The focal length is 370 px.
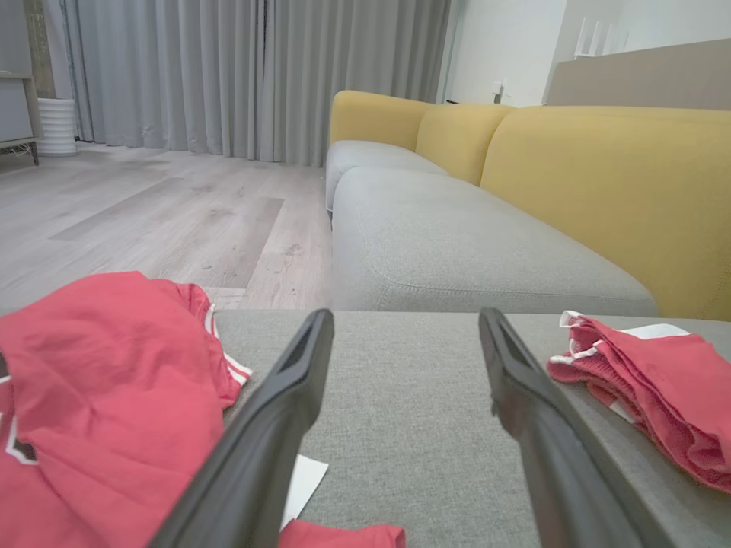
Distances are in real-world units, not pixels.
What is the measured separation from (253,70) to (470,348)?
3498 mm

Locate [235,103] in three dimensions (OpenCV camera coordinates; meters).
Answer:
(-1.074, -1.425, 3.269)

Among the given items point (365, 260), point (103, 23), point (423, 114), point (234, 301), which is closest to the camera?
point (365, 260)

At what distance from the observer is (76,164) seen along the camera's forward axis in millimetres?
2494

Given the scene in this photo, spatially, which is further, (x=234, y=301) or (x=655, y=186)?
(x=234, y=301)

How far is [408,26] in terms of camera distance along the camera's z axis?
124.43 inches

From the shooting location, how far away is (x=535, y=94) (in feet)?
5.662

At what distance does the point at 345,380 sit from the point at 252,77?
350.9cm

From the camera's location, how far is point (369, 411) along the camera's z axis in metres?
0.237

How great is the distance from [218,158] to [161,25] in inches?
40.88

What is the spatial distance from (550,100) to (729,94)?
87.4 centimetres

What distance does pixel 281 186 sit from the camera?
2.590 meters

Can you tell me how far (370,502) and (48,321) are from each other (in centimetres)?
19.6

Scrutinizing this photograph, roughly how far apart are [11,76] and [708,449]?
2967 millimetres

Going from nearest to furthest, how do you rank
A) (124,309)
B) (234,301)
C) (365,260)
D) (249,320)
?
(124,309)
(249,320)
(365,260)
(234,301)

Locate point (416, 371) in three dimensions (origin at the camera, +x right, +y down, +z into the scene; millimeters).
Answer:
(39, 75, 282)

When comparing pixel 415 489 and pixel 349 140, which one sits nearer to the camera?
pixel 415 489

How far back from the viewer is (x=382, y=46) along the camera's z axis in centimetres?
320.4

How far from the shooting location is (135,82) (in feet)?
10.314

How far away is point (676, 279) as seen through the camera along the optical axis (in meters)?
0.643

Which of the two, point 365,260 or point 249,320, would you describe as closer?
point 249,320

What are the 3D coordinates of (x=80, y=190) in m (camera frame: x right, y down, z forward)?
(-1.406, -0.411, 1.963)

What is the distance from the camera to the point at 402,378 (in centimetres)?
27.1
